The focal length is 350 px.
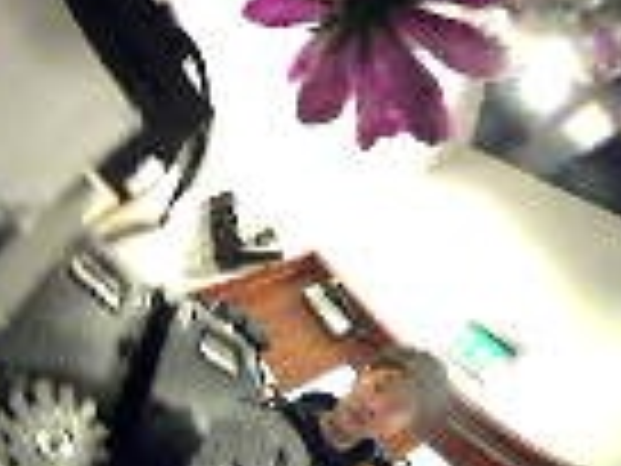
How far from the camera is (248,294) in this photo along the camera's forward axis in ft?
5.945

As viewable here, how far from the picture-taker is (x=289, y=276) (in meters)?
1.897

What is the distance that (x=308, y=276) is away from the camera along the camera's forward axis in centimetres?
190.3

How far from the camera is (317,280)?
1892 mm

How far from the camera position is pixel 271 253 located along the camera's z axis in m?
1.775
